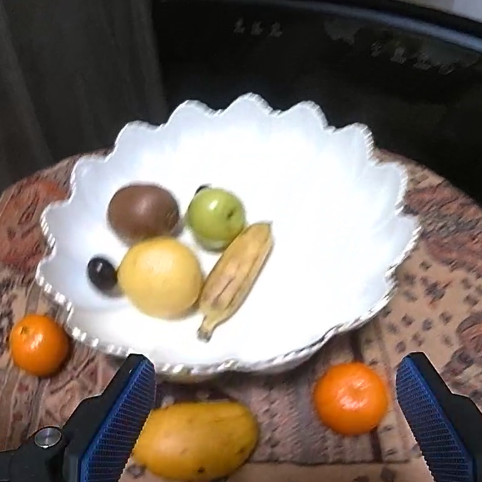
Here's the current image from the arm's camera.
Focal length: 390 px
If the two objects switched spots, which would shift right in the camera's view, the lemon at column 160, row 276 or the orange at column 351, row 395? The lemon
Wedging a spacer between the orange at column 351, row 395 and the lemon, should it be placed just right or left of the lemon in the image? Right
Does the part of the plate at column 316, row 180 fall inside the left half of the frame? No
